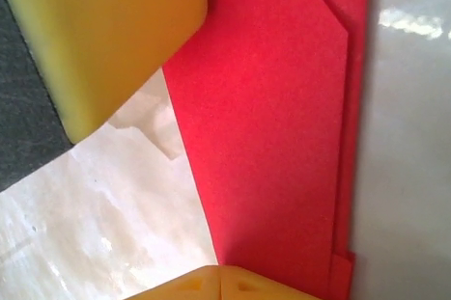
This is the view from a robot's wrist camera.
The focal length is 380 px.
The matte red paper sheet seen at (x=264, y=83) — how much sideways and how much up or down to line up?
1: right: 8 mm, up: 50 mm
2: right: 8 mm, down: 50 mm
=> 1
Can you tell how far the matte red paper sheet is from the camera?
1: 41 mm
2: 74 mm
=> 2
